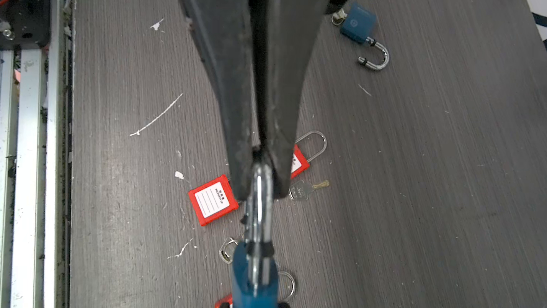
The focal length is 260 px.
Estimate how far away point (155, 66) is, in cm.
32.9
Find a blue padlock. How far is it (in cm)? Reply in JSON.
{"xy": [359, 22], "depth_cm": 36.4}
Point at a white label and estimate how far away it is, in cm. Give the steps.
Pixel: (211, 197)
Opposite edges: (199, 206), (225, 193)
Apparent size = √((225 - 199)² + (206 - 193)²) = 29 px
Real size ≈ 3.0 cm
Depth = focal length · real size / apparent size = 260 · 3.0 / 29 = 26.9 cm
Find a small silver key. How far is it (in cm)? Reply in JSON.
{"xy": [300, 189], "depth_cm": 31.5}
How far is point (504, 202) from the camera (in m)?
0.349
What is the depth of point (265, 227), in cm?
7.3
